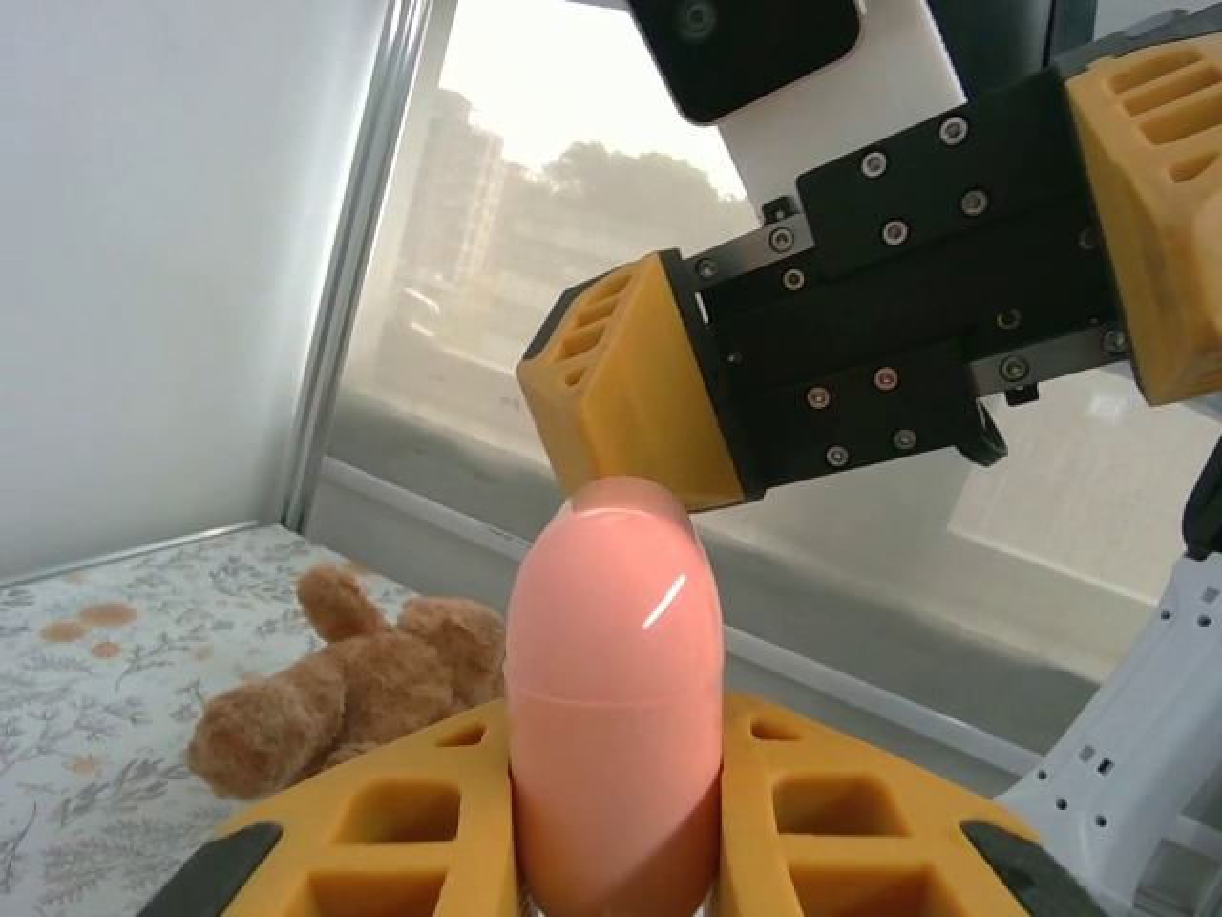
### Facing the camera, which way do I nudge the brown teddy bear seen at column 384, row 679 so it gets nearer the lid seen at column 613, row 602, my left or right?
left

### Splitting the picture with one vertical line so the brown teddy bear seen at column 384, row 679 and the lid seen at column 613, row 602 land on different sides, which side gets the lid seen at column 613, row 602: left or right?
right

